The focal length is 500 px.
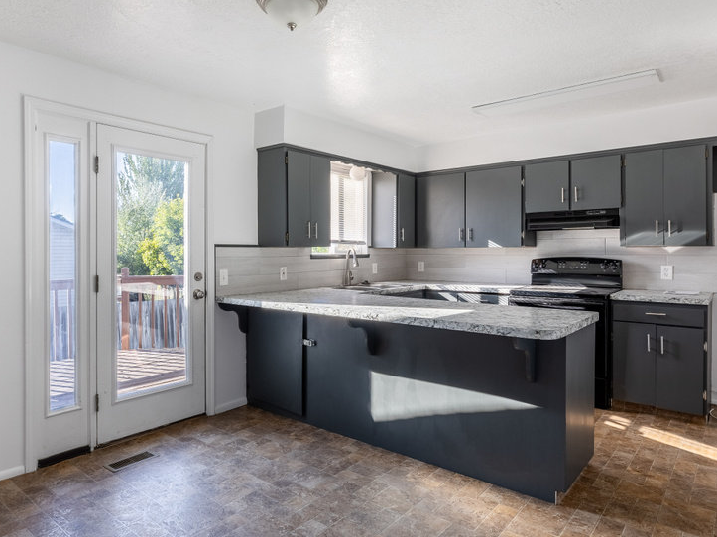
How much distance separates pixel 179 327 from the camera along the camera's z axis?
352 cm

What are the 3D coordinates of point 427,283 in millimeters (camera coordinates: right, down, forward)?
(683, 147, 5097)

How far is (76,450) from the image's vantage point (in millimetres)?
2991

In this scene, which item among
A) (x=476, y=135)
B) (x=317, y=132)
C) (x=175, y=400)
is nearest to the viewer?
(x=175, y=400)

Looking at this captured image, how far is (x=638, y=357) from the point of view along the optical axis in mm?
4010

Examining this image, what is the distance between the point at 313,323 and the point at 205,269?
3.04 ft

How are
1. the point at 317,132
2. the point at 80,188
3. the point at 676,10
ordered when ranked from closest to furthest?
1. the point at 676,10
2. the point at 80,188
3. the point at 317,132

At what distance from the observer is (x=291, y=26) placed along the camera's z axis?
2.26 meters

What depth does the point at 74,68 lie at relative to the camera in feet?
9.42

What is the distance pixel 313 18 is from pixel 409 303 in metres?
1.75

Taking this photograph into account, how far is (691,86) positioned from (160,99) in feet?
12.0

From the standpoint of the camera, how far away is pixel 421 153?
5.48m

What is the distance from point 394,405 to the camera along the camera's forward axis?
9.94 feet

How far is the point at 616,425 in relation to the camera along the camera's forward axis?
3.73 metres

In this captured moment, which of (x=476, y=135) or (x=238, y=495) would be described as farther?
(x=476, y=135)

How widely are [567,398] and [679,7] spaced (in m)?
1.90

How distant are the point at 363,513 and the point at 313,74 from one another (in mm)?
2523

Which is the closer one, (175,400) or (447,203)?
(175,400)

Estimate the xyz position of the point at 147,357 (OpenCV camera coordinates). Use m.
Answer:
(-1.43, 0.60, 3.34)

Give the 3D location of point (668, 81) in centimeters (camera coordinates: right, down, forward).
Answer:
(206, -125, 346)

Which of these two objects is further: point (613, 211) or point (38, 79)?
point (613, 211)

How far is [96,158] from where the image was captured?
2.99 meters

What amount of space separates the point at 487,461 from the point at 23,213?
9.33 feet
